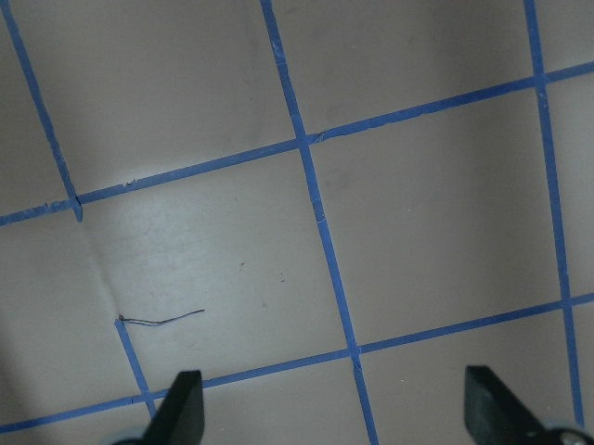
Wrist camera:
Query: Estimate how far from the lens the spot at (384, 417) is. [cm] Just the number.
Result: 51.0
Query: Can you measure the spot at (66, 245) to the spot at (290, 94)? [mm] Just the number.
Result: 289
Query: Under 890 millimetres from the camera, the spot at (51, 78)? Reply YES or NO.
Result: YES.
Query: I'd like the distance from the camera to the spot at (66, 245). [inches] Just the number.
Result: 18.3
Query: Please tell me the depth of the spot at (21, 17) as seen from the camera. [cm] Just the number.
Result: 41.1
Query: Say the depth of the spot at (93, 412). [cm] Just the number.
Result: 51.2
